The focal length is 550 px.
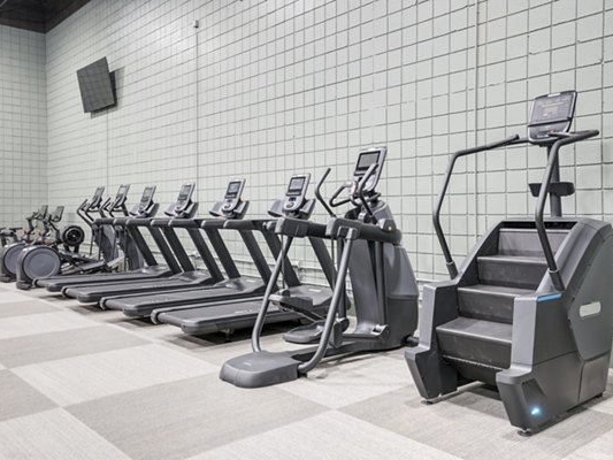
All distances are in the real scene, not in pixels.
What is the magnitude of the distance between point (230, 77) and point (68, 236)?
3391 millimetres

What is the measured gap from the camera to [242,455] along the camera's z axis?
6.96ft

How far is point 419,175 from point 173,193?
421 cm

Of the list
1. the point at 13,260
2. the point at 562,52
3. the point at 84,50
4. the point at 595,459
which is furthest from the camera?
the point at 84,50

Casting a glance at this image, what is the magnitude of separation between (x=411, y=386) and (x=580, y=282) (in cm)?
101

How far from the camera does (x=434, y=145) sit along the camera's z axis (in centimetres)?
439

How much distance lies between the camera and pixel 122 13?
350 inches

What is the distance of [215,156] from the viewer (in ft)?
22.7

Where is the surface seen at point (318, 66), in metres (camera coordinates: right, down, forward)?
(0.11, -1.61, 5.43)

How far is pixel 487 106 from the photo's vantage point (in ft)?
13.1

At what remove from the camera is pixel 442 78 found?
4299 millimetres

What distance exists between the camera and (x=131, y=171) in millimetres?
8689

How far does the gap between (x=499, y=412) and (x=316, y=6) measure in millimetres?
4257

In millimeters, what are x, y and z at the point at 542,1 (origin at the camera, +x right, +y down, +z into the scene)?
(1563, -1514, 3684)

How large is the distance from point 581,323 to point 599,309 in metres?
0.21

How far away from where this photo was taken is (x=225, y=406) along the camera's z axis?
8.75 feet

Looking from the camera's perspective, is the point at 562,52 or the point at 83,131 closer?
the point at 562,52

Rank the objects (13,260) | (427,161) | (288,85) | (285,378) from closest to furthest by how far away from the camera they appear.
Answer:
(285,378)
(427,161)
(288,85)
(13,260)

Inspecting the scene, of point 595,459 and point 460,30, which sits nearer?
point 595,459

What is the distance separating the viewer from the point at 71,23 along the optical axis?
1057 centimetres

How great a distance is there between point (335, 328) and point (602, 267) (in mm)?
1499

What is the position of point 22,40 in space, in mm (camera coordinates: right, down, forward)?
(-5834, -3885, 11352)
